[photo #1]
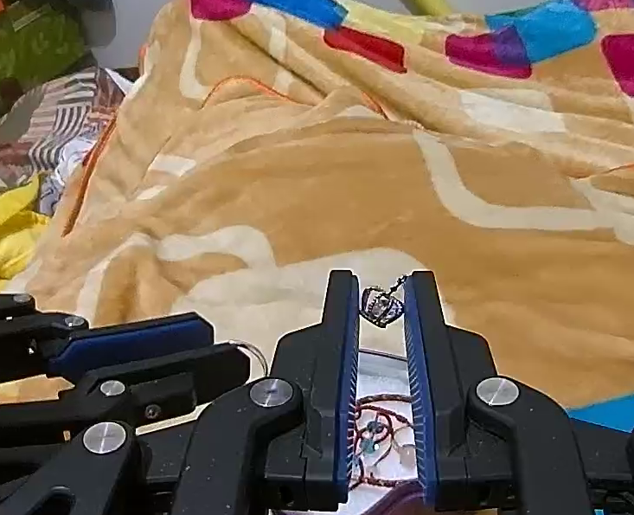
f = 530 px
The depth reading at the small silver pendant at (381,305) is 16.0 cm.
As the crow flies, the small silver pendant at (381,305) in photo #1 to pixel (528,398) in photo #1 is 8.4 cm.
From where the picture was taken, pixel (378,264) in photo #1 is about 31.9 cm away.
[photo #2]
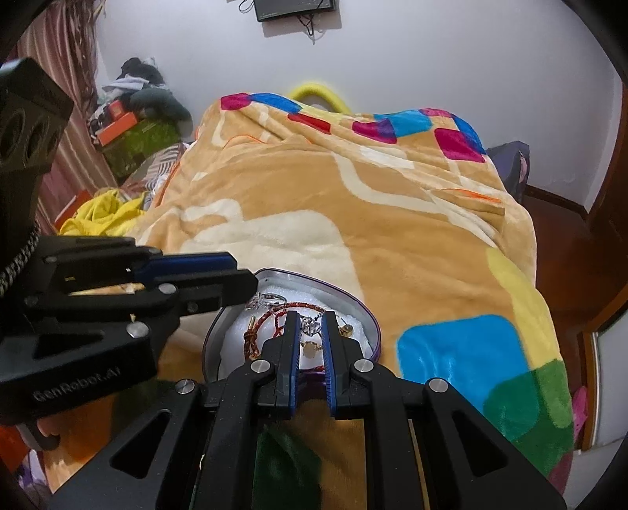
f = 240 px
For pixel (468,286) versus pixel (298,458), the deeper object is pixel (468,286).
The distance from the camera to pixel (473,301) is 15.2 cm.
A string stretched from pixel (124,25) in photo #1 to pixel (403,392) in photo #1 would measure 177.8 cm.
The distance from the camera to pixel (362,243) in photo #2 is 21.1 cm.
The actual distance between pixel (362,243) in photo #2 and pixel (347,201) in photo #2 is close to 5.0 cm.
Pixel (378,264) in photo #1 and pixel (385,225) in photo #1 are 2.8 cm apart.
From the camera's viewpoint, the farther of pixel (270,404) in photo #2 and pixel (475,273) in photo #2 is pixel (475,273) in photo #2.
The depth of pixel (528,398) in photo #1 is 7.8 cm.
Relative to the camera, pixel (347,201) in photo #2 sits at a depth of 23.4 cm.
